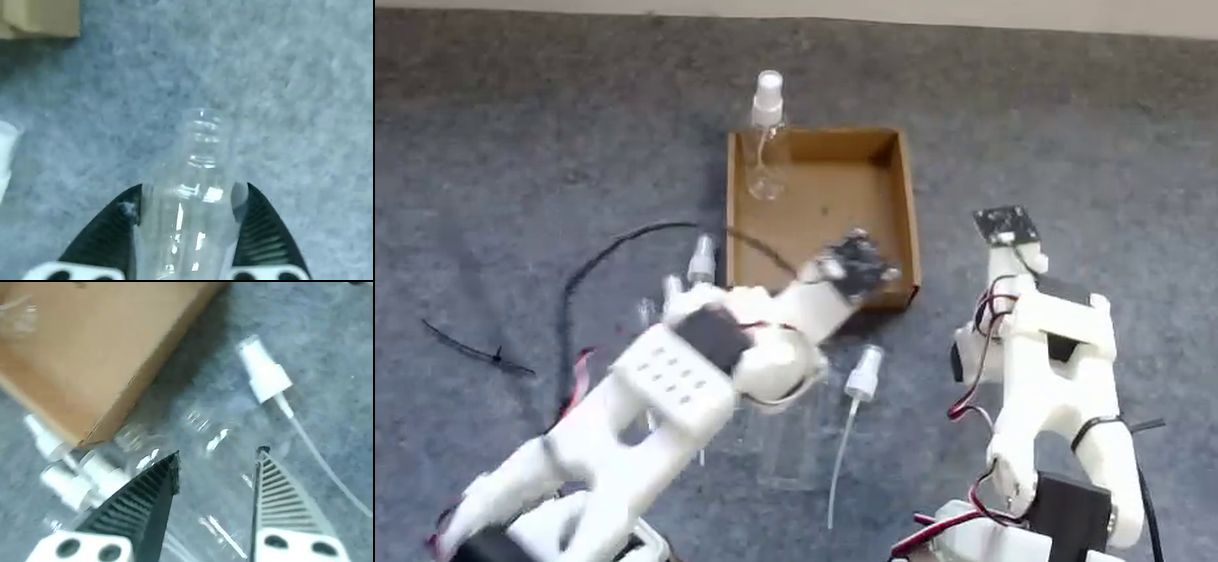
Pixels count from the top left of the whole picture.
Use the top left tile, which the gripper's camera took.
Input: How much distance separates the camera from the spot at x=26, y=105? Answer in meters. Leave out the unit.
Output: 0.119
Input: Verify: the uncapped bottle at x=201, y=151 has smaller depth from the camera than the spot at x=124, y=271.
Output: no
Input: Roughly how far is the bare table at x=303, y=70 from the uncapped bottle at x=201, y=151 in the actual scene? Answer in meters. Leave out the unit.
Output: 0.056
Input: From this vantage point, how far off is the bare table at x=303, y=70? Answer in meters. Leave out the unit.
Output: 0.113
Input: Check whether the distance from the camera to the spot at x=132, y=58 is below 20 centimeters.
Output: yes
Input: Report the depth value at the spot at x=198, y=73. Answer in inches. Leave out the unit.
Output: 4.5
